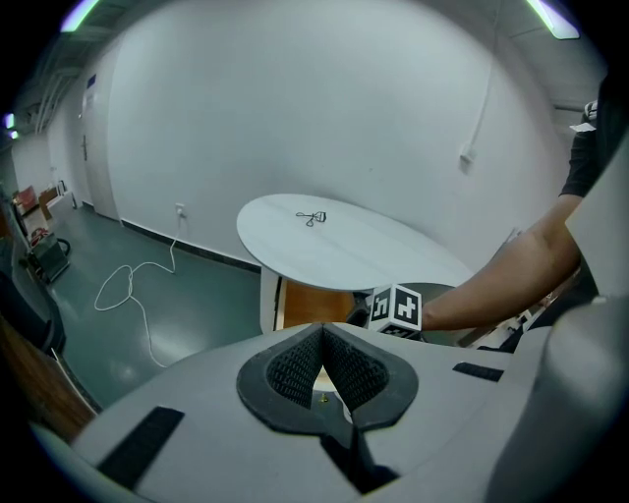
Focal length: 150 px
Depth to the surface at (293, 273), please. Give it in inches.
Close to 11.3 in.

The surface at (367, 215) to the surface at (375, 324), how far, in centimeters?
About 63.1 cm apart.

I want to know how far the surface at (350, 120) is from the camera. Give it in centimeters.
58.9 cm, roughly.

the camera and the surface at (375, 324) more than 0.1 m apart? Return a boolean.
true

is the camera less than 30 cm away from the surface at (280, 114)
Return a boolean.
false

